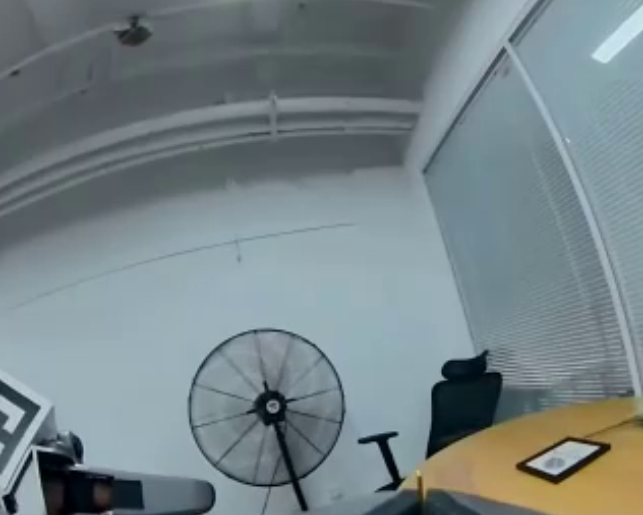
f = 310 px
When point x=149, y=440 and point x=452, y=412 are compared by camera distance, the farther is point x=149, y=440.
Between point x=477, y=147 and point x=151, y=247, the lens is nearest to point x=477, y=147.
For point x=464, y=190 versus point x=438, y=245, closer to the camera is point x=464, y=190.
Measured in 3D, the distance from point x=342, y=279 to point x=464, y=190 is 0.95 m.
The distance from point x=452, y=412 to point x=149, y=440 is 1.84 m.
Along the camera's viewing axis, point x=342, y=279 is 2.07 m out.
